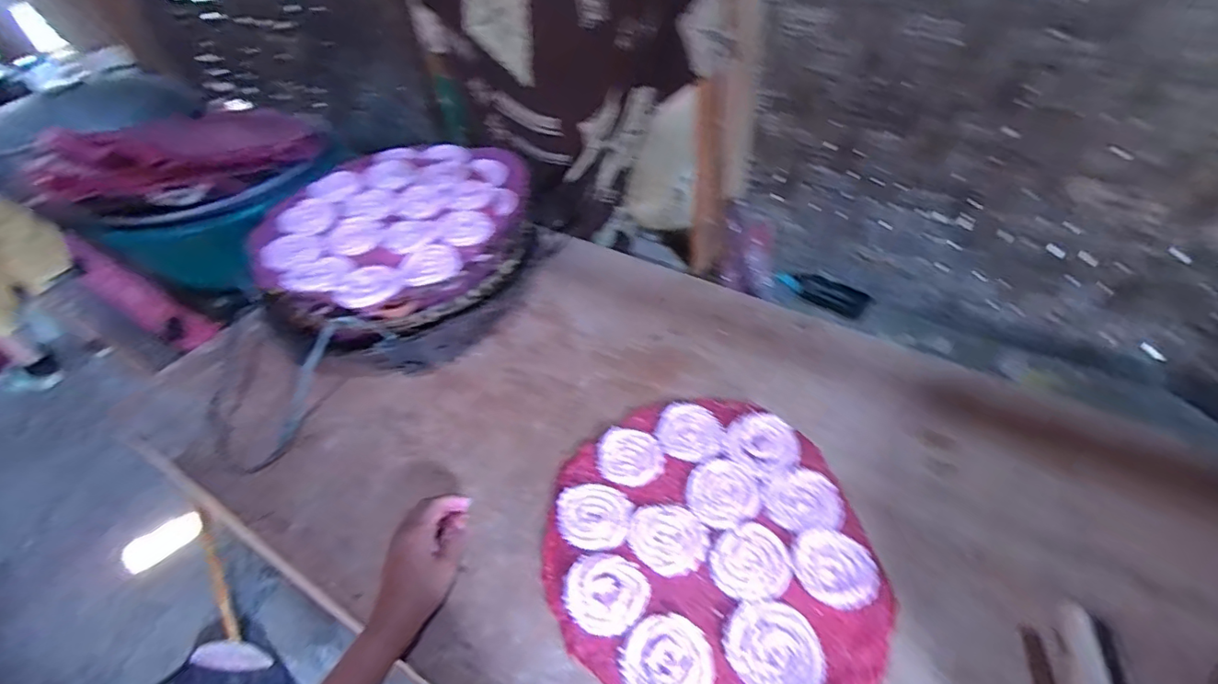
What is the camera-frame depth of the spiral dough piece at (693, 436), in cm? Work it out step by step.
Opposite edges: (654, 433), (725, 433)
Actual size parallel to the image plane: about 8.6 cm
Size in pixels = 725 - 654 = 71 px
Focal length: about 540 px
Depth = focal length * actual size / size in pixels = 540 * 8.6 / 71 = 65.4 cm
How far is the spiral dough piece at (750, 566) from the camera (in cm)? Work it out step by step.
Opposite edges: (709, 563), (791, 564)
Actual size parallel to the image plane: about 8.3 cm
Size in pixels = sqrt((791 - 709)^2 + (564 - 563)^2) = 82 px
Depth = focal length * actual size / size in pixels = 540 * 8.3 / 82 = 54.7 cm
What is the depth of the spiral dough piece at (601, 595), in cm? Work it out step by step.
Opposite edges: (562, 595), (651, 595)
Actual size parallel to the image plane: about 8.7 cm
Size in pixels = 651 - 562 = 89 px
Depth = focal length * actual size / size in pixels = 540 * 8.7 / 89 = 52.8 cm
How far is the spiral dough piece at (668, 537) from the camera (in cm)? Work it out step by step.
Opposite edges: (626, 541), (709, 541)
Actual size parallel to the image plane: about 8.7 cm
Size in pixels = 709 - 626 = 83 px
Depth = focal length * actual size / size in pixels = 540 * 8.7 / 83 = 56.6 cm
